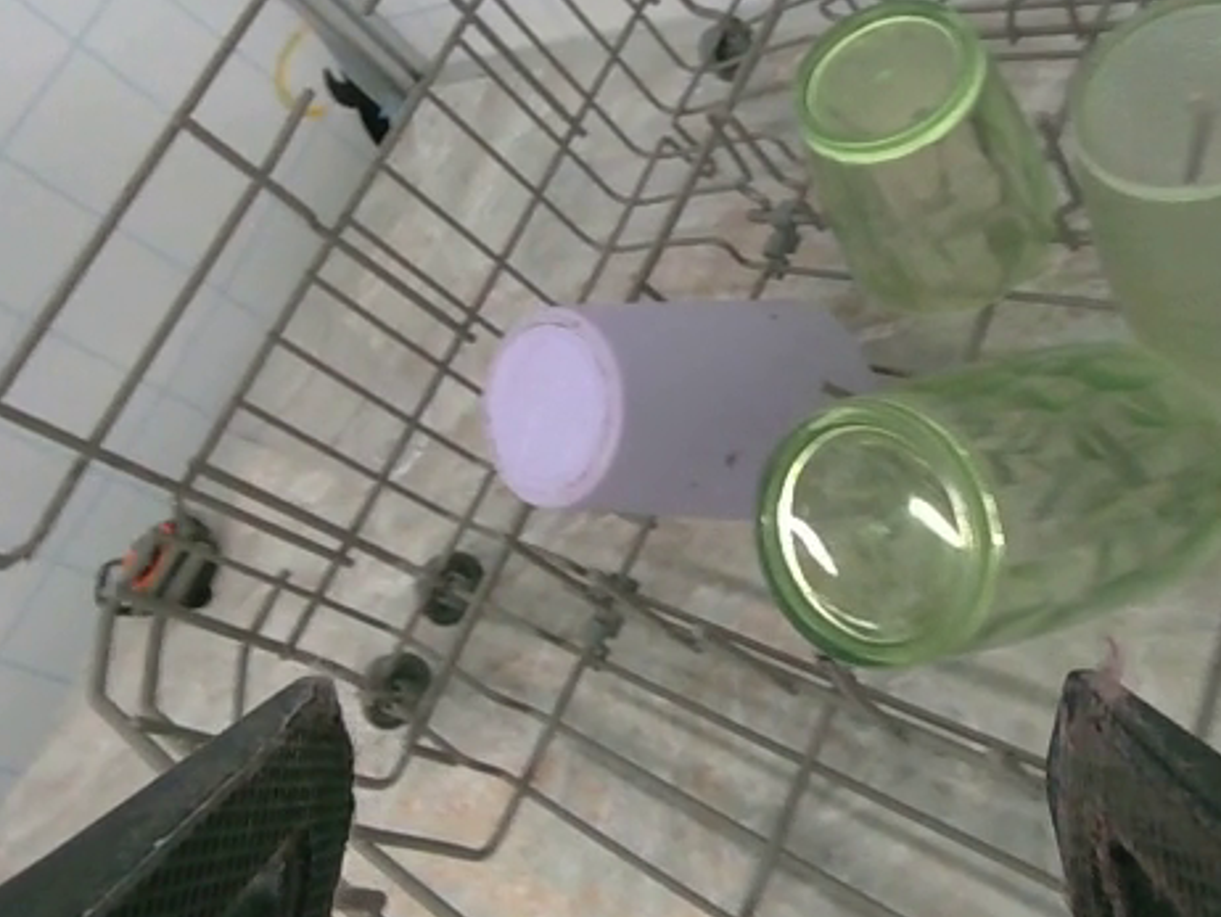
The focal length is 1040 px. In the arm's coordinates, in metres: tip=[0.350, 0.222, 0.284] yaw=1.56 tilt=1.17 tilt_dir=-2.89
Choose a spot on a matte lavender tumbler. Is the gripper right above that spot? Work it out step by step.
Matte lavender tumbler: at (643, 413)
Where the gripper would land: below the image
Offset right in the image ≈ -0.093 m
Offset up in the image ≈ 0.137 m
Image right, in the arm's axes = (cos(yaw), sin(yaw)) = (cos(1.56), sin(1.56)) = (0.011, 1.000)
Image up, in the arm's axes = (-sin(yaw), cos(yaw)) = (-1.000, 0.011)
Move = offset right · image right + offset up · image up = -0.093 · (0.011, 1.000) + 0.137 · (-1.000, 0.011) = (-0.138, -0.091) m
Target = tip + move = (0.350, 0.222) + (-0.138, -0.091) = (0.212, 0.131) m
Length of the move = √((-0.138)² + (-0.091)²) = 0.165 m
Lined up (within 0.02 m)? 0.165 ≥ 0.02, so no
